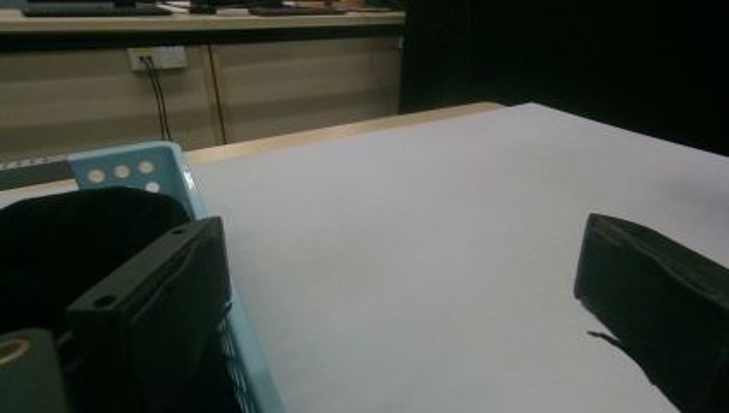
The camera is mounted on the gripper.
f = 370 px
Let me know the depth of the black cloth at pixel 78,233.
19.4 cm
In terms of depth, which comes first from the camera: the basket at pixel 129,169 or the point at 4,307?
the point at 4,307
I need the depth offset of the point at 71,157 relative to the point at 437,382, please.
3.7 cm
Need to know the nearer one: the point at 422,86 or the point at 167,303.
the point at 167,303
